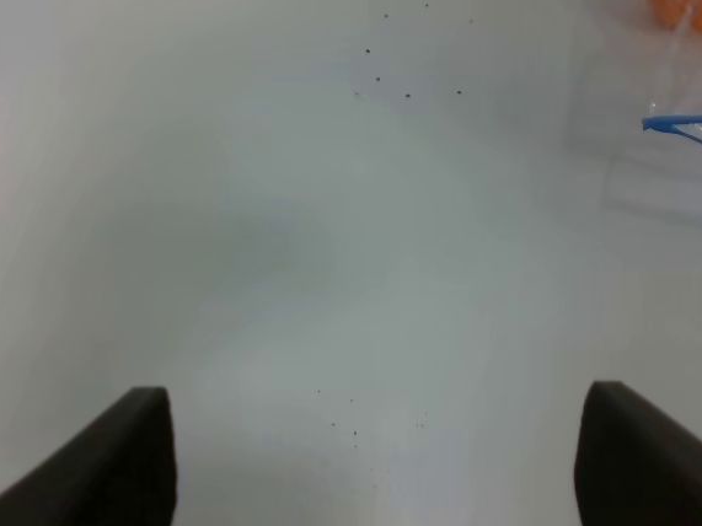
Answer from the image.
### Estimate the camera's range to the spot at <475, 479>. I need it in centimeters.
35.8 cm

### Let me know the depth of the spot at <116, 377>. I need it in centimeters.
37.2 cm

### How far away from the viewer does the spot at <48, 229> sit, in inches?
16.1 in

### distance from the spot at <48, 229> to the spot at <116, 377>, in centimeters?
9.7 cm

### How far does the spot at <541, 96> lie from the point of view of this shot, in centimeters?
47.9 cm

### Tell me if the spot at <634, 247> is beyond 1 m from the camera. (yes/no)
No

